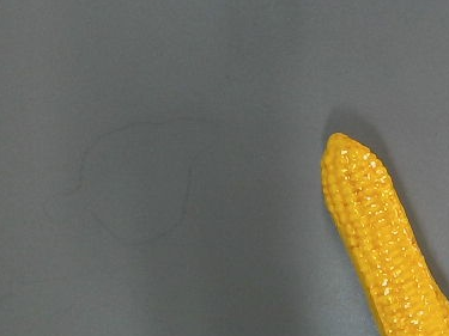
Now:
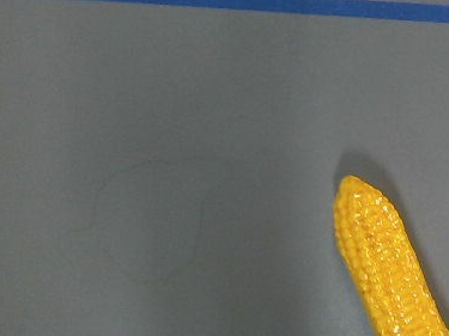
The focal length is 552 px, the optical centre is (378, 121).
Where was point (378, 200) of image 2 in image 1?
[366, 155]
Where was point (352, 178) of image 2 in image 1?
[339, 135]
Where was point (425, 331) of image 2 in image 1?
[414, 284]
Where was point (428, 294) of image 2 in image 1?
[416, 248]
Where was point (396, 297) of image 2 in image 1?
[385, 250]
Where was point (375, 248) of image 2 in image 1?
[363, 202]
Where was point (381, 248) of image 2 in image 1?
[369, 202]
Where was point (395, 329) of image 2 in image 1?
[384, 282]
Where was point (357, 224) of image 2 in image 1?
[344, 179]
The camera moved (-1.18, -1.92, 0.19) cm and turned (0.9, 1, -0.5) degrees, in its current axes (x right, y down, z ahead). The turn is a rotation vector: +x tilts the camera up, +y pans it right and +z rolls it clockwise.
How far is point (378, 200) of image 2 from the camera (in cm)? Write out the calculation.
Same point in image 1: (366, 155)
Lens distortion: small
With the camera's turn undone = (366, 155) rotated by (-0.9, -1, 0.5) degrees = (356, 164)
Shift in y = 164 - 200 = -36 px
Pixels from centre = 164 - 121 = 43 px
Depth = (focal length × move down - pixels from centre × move ahead) / shift = (552 × (-1.92) - 43 × 0.19) / (-36) = (-1059.84 - 8.17) / (-36) = -1068.01 / (-36) = 29.7 cm
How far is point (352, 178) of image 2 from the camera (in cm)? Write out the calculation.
Same point in image 1: (339, 135)
Lens distortion: small
With the camera's turn undone = (339, 135) rotated by (-0.9, -1, 0.5) degrees = (329, 143)
Shift in y = 143 - 178 = -35 px
Pixels from centre = 143 - 121 = 22 px
Depth = (focal length × move down - pixels from centre × move ahead) / shift = (552 × (-1.92) - 22 × 0.19) / (-35) = (-1059.84 - 4.18) / (-35) = -1064.02 / (-35) = 30.4 cm
